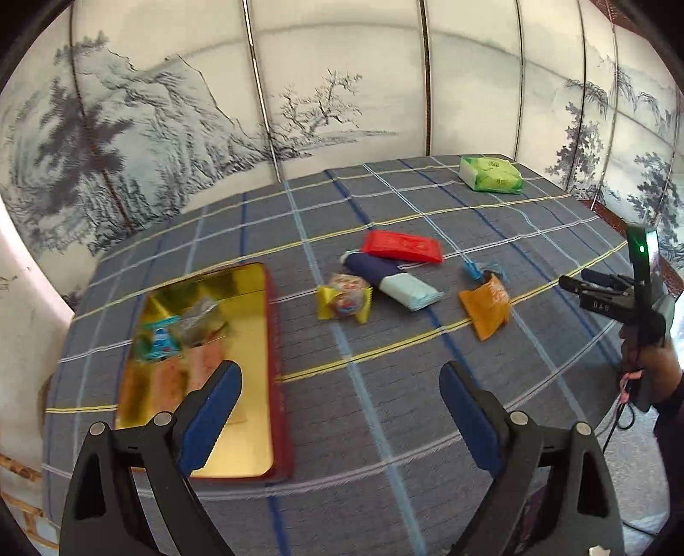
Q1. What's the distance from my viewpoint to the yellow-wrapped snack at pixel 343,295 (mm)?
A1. Depth: 275 millimeters.

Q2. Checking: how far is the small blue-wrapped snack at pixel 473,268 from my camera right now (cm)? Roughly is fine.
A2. Roughly 31 centimeters from the viewpoint.

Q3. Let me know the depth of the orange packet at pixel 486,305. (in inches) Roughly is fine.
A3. It's 10 inches away.

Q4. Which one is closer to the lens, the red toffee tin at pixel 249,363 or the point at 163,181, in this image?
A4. The red toffee tin at pixel 249,363, by the look of it.

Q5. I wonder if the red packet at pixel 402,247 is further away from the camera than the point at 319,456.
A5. yes

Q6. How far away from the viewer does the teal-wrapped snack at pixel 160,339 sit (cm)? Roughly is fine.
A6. I'd say 26 centimeters.

